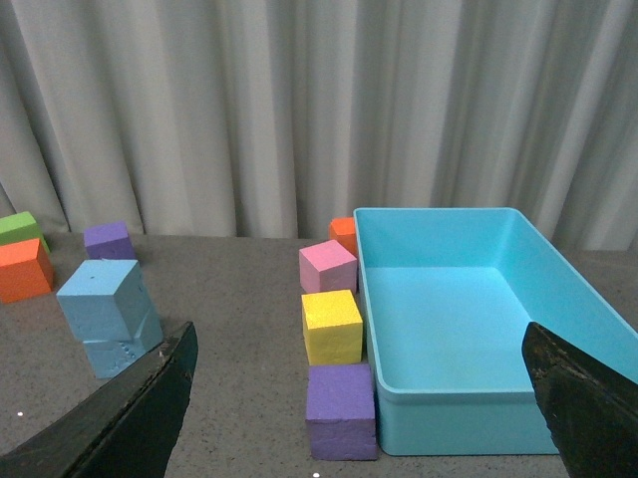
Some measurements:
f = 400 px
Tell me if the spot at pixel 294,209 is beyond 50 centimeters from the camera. Yes.
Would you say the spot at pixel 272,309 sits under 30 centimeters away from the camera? No.
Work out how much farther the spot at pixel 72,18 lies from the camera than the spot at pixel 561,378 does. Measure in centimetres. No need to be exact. 46 centimeters.
